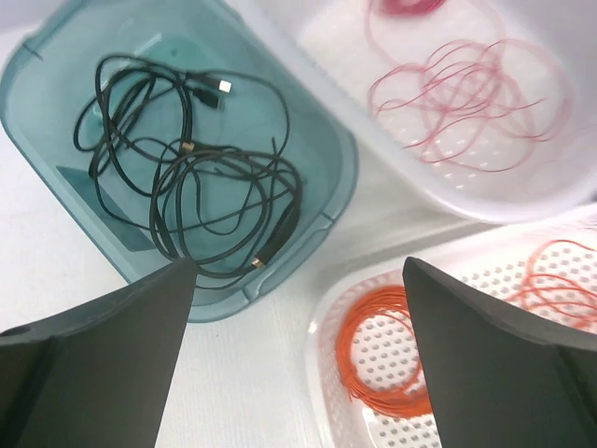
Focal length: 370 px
- What's the depth to the spot at (272,117)? I need it in millimetres. Digits only.
= 417
- What's the depth to the spot at (302,180)? I need it in millimetres. Digits only.
= 410
- Depth estimate for the spot at (46,140), please. I need it in millimetres. Digits only.
= 388
